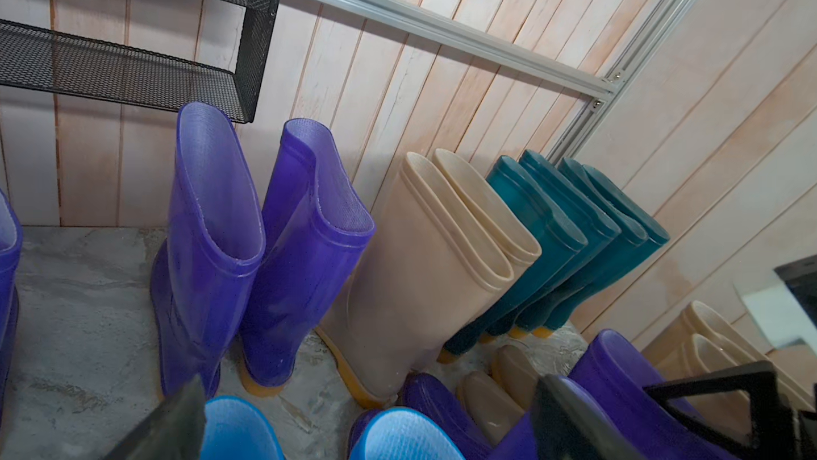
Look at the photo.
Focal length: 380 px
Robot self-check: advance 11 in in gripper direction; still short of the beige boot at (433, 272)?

Nope

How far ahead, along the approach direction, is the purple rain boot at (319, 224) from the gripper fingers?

~7.1 in

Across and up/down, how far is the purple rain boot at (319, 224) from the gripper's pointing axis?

1.5 in left / 2.8 in down

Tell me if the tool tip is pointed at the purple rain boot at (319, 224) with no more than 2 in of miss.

Nope

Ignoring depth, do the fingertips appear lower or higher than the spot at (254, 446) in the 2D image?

Higher

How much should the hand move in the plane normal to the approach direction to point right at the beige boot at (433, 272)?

2.4 in right / 5.9 in down

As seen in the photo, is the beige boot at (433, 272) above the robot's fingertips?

Yep

